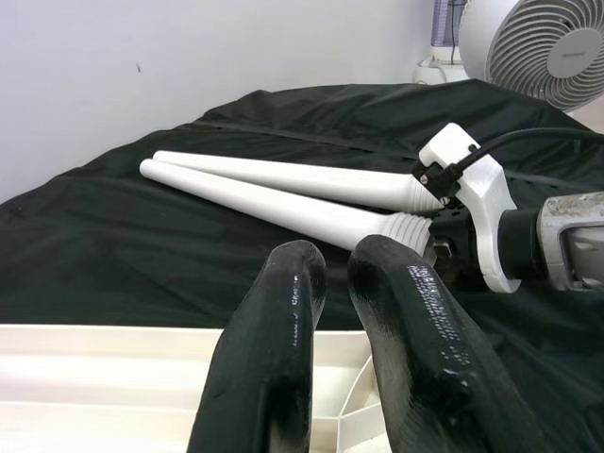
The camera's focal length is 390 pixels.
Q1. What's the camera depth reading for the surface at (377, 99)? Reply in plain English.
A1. The depth is 56.2 centimeters.

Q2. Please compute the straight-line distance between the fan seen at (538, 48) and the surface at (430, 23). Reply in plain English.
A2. I'd say 70.9 centimeters.

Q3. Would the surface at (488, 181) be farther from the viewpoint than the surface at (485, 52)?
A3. no

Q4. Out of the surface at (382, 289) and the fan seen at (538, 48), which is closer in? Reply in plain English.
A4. The surface at (382, 289) is closest.

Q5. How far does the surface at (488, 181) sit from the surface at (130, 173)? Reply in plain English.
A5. Estimated: 41.9 centimeters.

